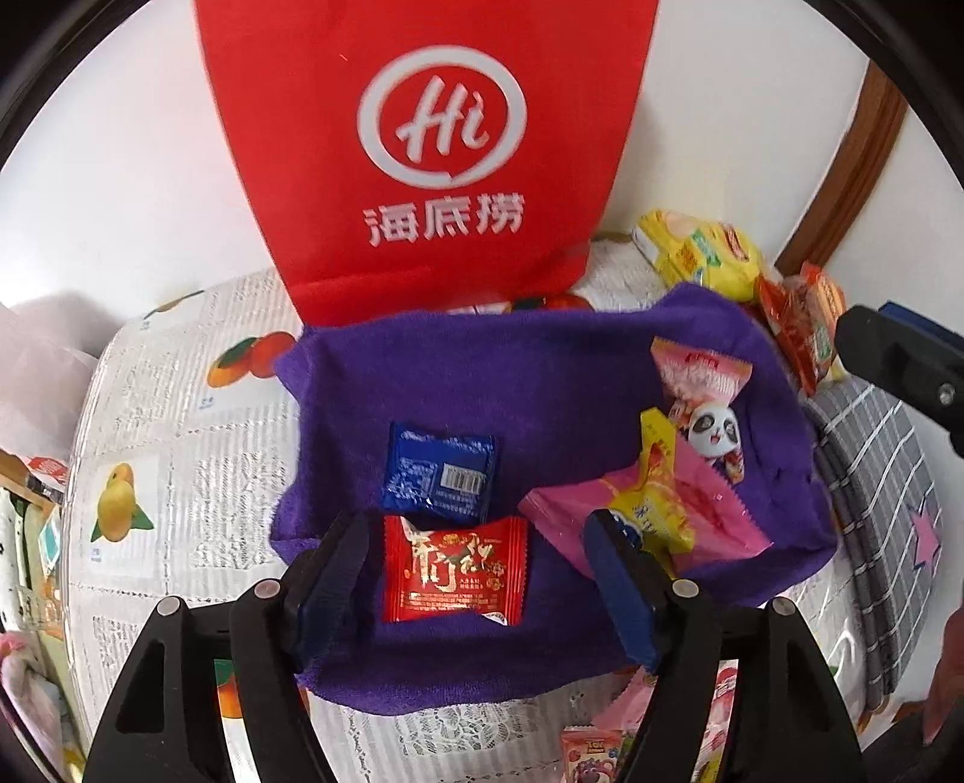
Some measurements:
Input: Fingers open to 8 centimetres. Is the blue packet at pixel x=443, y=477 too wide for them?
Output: no
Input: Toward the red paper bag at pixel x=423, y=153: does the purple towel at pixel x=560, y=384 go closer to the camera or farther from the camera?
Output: closer
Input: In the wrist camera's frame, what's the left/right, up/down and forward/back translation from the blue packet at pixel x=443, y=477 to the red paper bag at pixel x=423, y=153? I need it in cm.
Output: 1 centimetre to the left; 17 centimetres up; 4 centimetres back
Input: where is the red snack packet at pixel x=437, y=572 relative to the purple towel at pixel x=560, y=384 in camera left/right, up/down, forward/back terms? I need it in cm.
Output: 7 centimetres to the left; 10 centimetres down; 7 centimetres back
